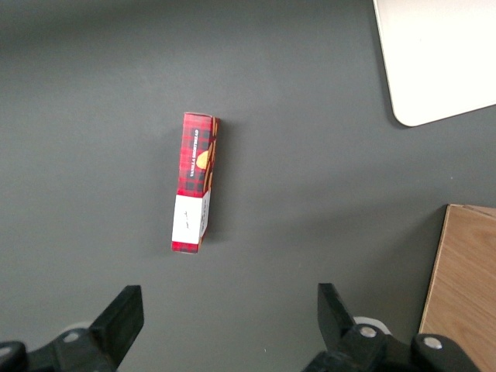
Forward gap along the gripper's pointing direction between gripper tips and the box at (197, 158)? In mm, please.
291 millimeters more.
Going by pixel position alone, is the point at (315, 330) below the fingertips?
Yes.
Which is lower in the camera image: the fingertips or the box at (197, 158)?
The fingertips are lower in the camera image.
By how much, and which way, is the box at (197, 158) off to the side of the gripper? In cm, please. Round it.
Roughly 6 centimeters left for the box at (197, 158).
